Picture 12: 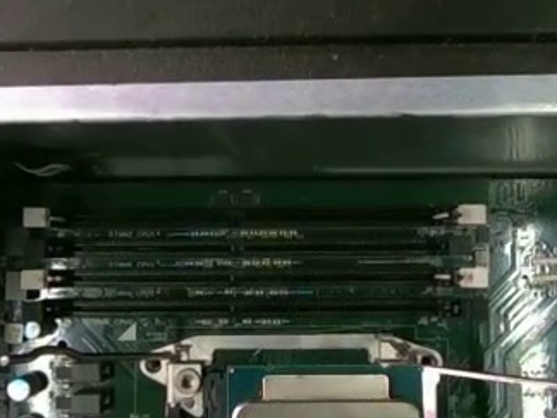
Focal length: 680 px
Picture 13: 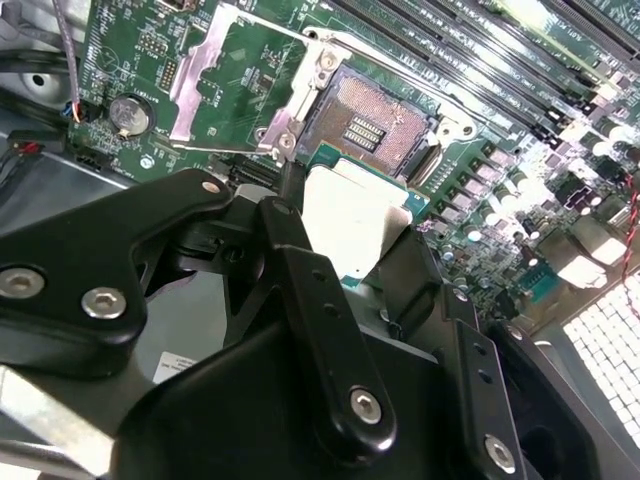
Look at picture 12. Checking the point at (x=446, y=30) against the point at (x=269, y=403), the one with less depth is the point at (x=446, y=30).
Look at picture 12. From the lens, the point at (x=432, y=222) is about 0.23 metres away.
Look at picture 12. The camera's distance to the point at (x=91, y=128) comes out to 0.10 metres.
